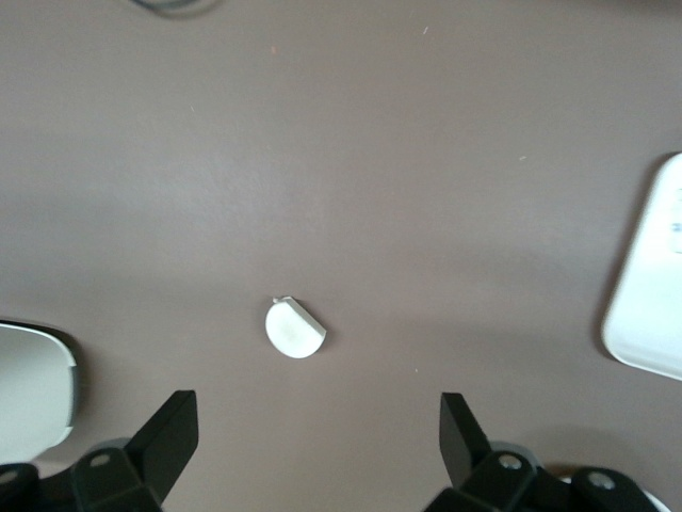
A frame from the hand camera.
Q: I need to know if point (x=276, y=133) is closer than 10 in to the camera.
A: no
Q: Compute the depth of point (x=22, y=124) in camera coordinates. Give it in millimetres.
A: approx. 441 mm
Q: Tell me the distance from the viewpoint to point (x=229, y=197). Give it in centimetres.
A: approx. 44 cm
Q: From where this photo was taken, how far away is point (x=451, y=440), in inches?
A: approx. 5 in
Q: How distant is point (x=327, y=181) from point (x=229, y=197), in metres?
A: approx. 0.11 m
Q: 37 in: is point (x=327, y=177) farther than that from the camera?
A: no
